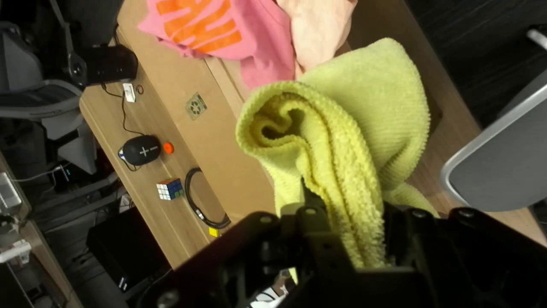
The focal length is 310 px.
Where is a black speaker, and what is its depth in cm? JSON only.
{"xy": [141, 150], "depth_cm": 103.3}
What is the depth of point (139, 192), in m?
1.28
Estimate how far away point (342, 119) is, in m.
0.14
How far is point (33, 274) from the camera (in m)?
2.49
